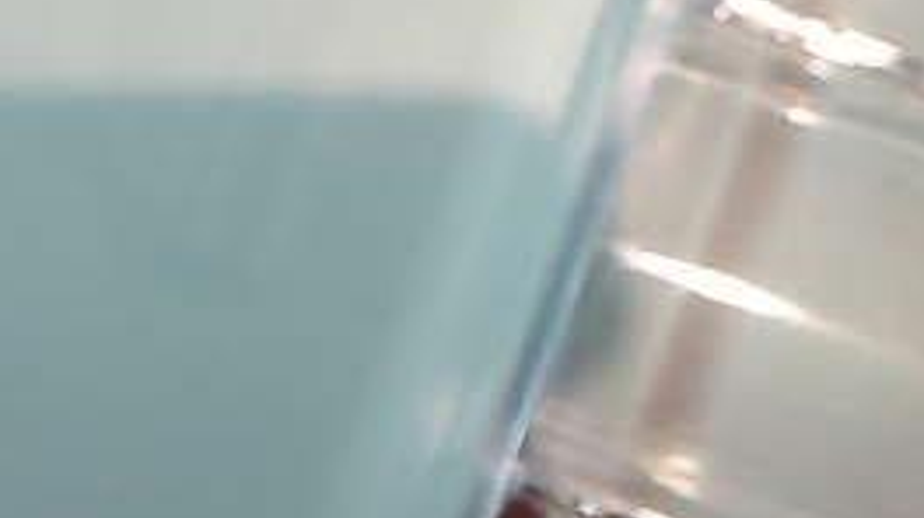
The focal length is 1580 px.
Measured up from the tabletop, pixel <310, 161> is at 0 cm.
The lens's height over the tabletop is 14 cm.
